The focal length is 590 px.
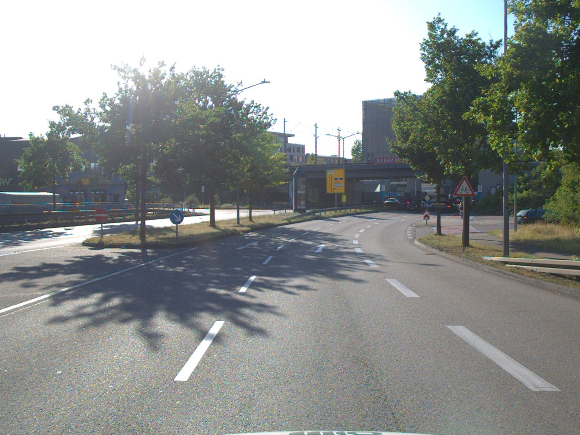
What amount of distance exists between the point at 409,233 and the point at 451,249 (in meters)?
17.2

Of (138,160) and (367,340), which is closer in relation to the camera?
(367,340)

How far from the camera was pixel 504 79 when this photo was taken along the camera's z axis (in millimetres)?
12934

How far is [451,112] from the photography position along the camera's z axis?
2279 centimetres

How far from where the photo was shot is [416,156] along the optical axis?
3267 centimetres

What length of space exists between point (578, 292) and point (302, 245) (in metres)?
15.3

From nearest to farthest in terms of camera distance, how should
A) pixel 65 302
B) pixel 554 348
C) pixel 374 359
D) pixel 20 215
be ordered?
pixel 374 359 → pixel 554 348 → pixel 65 302 → pixel 20 215

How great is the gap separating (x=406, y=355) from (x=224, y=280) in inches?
280

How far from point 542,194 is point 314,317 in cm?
6601

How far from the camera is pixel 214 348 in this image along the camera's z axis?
671 cm

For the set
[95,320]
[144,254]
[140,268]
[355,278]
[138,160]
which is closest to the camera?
[95,320]

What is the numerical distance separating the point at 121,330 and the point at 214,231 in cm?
2370

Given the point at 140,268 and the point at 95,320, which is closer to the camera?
the point at 95,320

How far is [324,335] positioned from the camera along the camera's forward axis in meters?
7.45

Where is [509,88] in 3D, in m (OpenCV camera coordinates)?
(4.91, -2.75, 12.96)

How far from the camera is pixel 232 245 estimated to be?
24993 mm

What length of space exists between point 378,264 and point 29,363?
42.7 ft

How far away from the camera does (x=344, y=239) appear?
3199 cm

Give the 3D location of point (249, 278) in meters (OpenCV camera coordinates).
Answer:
(-0.92, 1.35, 13.50)

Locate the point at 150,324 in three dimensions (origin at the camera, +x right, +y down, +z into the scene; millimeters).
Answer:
(-1891, 1385, 8011)

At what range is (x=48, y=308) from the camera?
9176mm

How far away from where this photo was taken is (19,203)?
40.5m
